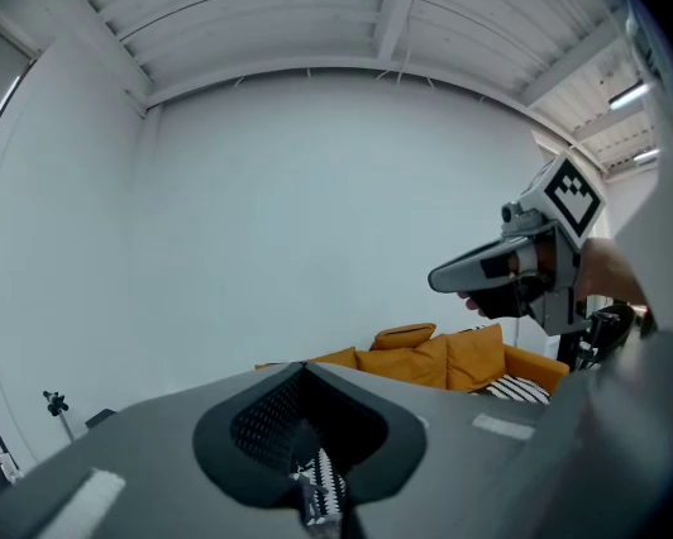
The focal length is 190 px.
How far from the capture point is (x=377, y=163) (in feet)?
4.058

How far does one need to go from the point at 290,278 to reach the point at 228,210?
0.598 metres

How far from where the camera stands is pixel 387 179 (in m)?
1.241

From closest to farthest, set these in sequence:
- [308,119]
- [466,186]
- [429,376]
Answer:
[429,376], [308,119], [466,186]

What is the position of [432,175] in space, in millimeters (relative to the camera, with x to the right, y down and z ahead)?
(726, -699, 1303)

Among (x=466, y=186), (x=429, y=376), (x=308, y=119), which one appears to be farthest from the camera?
(x=466, y=186)

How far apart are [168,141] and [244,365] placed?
181.0cm

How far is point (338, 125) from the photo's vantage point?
1210 millimetres

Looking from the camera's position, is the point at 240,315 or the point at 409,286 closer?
the point at 240,315

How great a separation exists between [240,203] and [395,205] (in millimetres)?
1007

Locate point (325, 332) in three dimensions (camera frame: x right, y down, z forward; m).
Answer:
(-0.061, 0.383, 1.129)

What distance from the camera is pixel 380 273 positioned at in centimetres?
119.8

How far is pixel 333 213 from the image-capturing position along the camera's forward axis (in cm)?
117.0

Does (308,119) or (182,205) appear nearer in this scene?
(182,205)

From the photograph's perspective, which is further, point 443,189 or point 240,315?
point 443,189

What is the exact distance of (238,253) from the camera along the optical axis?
1066 millimetres

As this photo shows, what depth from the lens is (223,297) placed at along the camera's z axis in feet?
3.406

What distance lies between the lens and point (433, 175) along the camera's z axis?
1.305m

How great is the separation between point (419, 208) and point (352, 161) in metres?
0.557

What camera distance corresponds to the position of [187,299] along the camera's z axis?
99.4 cm

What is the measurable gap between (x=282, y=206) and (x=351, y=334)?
90.2cm

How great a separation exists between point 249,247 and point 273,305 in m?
0.387

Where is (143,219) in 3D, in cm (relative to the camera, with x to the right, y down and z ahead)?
(-137.0, -37.7, 94.4)
